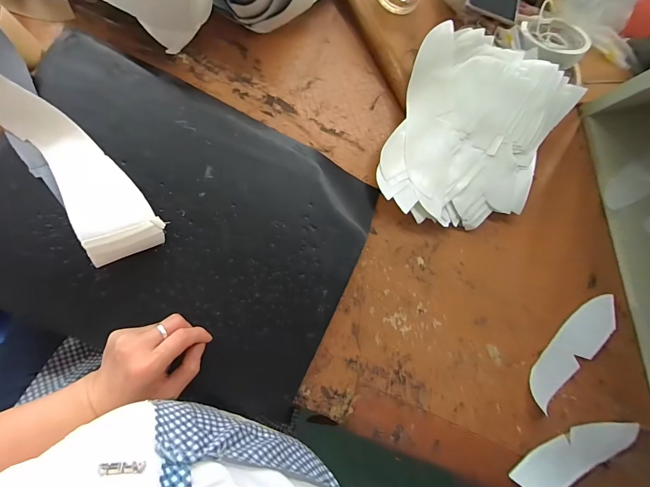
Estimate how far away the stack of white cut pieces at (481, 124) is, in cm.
44.6
